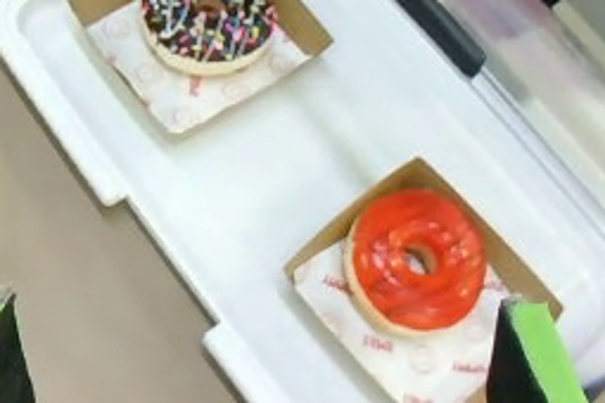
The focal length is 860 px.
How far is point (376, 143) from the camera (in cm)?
59.3
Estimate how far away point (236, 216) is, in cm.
54.5
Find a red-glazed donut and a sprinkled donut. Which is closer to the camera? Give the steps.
Red-glazed donut: at (416, 226), depth ≈ 52.5 cm
Sprinkled donut: at (209, 13), depth ≈ 58.7 cm
Compare the depths: 52.5 < 58.7
Closer: red-glazed donut
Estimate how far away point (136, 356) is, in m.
0.494
